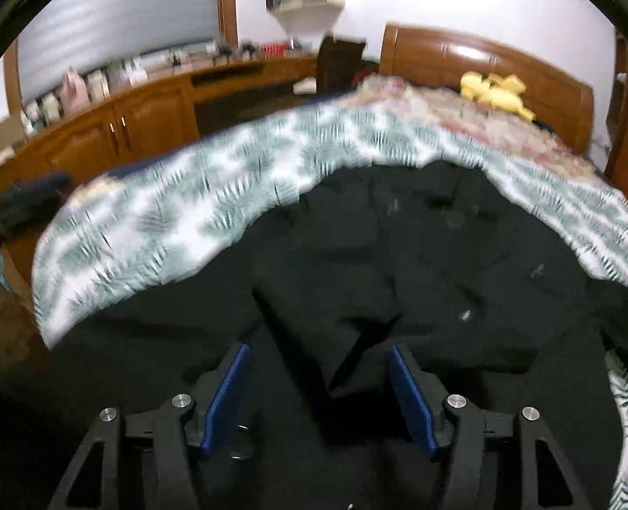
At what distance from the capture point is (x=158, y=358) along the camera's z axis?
0.731 feet

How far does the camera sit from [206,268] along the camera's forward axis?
329mm

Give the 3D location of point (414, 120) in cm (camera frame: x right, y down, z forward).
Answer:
(44.3, -61.6, 105.5)

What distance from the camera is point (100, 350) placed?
8.41 inches

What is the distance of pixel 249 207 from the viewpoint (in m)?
0.45

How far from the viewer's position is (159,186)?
21.34 inches

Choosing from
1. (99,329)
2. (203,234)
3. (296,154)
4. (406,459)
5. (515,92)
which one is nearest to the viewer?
(406,459)

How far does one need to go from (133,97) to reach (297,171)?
0.90 m

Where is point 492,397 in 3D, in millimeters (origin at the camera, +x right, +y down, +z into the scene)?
(165, 128, 185)

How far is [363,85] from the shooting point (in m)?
1.46

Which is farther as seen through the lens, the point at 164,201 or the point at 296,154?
the point at 296,154

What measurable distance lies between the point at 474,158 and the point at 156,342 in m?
0.92

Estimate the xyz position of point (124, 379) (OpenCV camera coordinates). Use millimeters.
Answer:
(-189, 116, 198)

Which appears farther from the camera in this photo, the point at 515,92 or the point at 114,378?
the point at 515,92

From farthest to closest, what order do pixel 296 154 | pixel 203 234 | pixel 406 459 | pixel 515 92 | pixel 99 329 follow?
pixel 515 92 → pixel 296 154 → pixel 203 234 → pixel 99 329 → pixel 406 459

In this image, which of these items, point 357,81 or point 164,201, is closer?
point 164,201

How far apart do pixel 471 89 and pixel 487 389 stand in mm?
1678

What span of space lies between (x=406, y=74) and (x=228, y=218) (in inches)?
64.69

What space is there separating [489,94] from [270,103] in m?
1.33

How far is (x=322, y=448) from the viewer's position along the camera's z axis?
17.0cm

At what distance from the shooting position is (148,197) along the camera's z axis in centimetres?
50.1

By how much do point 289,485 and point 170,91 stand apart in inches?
53.59

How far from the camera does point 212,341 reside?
247 mm
